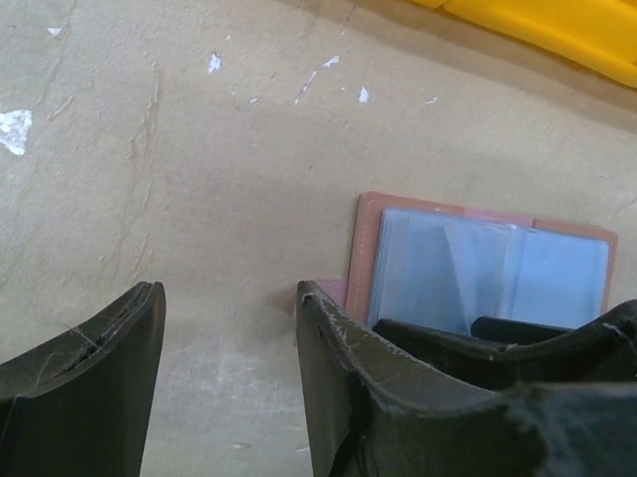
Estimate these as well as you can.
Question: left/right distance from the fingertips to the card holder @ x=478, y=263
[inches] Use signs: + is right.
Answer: 4.8

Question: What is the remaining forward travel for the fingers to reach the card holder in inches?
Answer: 2.5

